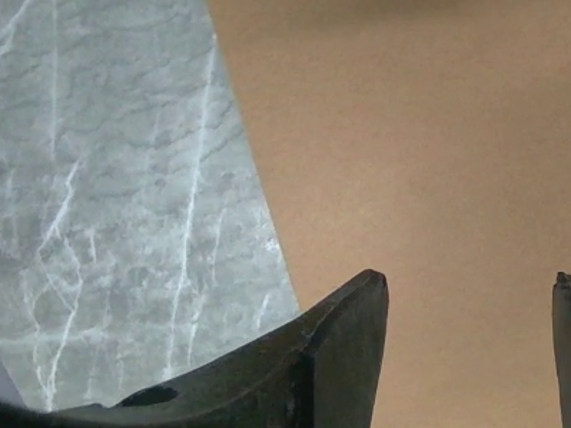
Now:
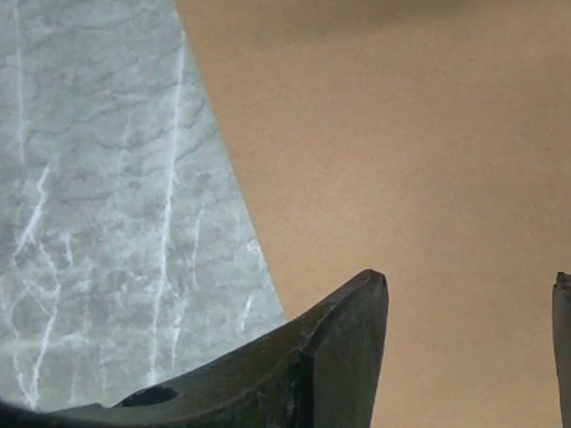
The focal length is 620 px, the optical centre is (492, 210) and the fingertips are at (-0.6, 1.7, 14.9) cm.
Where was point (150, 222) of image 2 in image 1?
[173, 219]
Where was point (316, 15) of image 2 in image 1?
[342, 20]
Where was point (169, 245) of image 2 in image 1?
[191, 242]
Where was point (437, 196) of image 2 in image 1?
[452, 199]
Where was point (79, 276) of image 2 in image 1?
[101, 272]
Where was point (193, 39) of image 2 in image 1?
[224, 41]
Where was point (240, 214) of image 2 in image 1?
[261, 213]
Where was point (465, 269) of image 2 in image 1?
[477, 271]
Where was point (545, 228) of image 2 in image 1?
[556, 232]
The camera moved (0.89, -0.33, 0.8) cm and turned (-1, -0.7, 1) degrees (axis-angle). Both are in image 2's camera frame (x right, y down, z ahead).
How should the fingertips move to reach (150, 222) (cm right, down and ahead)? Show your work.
Same point in image 1: (173, 219)
Lens distortion: small
Without the rotation = (173, 219) rotated by (1, 0.7, -1) degrees = (183, 214)
Parallax in x = 183 - 150 = 33 px
Pixels from centre = 183 - 492 = -309 px
Depth = (focal length * move right - pixels from centre * move ahead) / parallax = (620 * 0.89 - (-309) * 0.8) / 33 = (551.8 - (-247.2)) / 33 = 799 / 33 = 24.2 cm
Right of the camera = (x - centre x) * depth / focal length = (150 - 492) * 24.2 / 620 = -13.3 cm
Down from the camera = (y - centre y) * depth / focal length = (222 - 210) * 24.2 / 620 = 0.5 cm
Offset = (right, down, depth) - fingertips = (-13.3, 0.5, 24.2) - (-0.6, 1.7, 14.9) = (-12.7, -1.2, 9.3) cm
Between the fingers? no
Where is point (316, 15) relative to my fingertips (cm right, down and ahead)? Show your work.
Same point in image 1: (342, 20)
Lens distortion: small
Without the rotation = (342, 20) rotated by (1, 0.7, -1) degrees = (346, 11)
Parallax in x = 346 - 316 = 30 px
Pixels from centre = 346 - 492 = -146 px
Depth = (focal length * move right - pixels from centre * move ahead) / parallax = (620 * 0.89 - (-146) * 0.8) / 30 = (551.8 - (-116.8)) / 30 = 668.6 / 30 = 22.3 cm
Right of the camera = (x - centre x) * depth / focal length = (316 - 492) * 22.3 / 620 = -6.3 cm
Down from the camera = (y - centre y) * depth / focal length = (15 - 210) * 22.3 / 620 = -7.0 cm
Offset = (right, down, depth) - fingertips = (-6.3, -7.0, 22.3) - (-0.6, 1.7, 14.9) = (-5.7, -8.7, 7.4) cm
Between the fingers? no
